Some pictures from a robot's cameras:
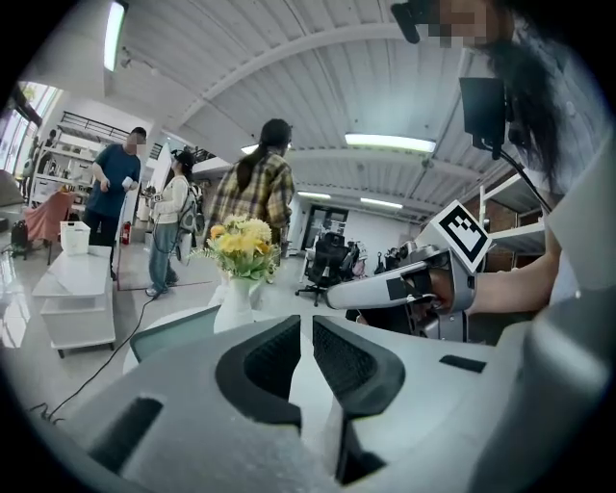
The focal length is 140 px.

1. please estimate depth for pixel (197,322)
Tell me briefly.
The camera's distance to pixel (197,322) comes out to 0.35 m.
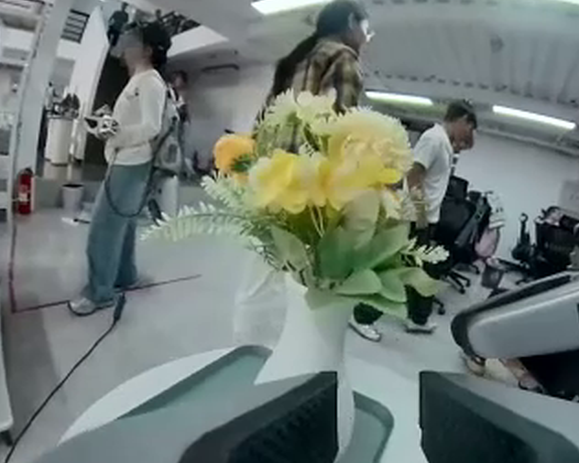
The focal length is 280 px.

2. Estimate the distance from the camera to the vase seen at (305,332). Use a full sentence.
The vase seen at (305,332) lies at roughly 0.21 m from the camera.
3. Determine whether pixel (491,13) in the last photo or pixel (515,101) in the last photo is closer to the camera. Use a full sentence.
In the depth comparison of pixel (491,13) in the last photo and pixel (515,101) in the last photo, the closer one is pixel (491,13) in the last photo.
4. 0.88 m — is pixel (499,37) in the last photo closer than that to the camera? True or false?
False.
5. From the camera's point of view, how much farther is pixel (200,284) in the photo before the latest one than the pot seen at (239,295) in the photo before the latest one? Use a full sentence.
The extra depth of pixel (200,284) in the photo before the latest one over the pot seen at (239,295) in the photo before the latest one is 1.49 m.
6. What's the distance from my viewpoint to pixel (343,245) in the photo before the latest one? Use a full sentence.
The z-distance from the camera to pixel (343,245) in the photo before the latest one is 2.35 m.
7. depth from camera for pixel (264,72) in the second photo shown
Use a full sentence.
As far as I can tell, pixel (264,72) in the second photo shown is 4.78 m from the camera.
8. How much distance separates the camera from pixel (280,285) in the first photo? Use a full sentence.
From where the picture was taken, pixel (280,285) in the first photo is about 2.72 m away.
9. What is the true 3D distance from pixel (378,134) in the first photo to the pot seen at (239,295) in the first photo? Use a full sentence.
Between pixel (378,134) in the first photo and the pot seen at (239,295) in the first photo, the distance is 2.24 m.
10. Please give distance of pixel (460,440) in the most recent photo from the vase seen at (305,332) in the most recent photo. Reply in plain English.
Straight-line distance, pixel (460,440) in the most recent photo to the vase seen at (305,332) in the most recent photo: 0.15 m.
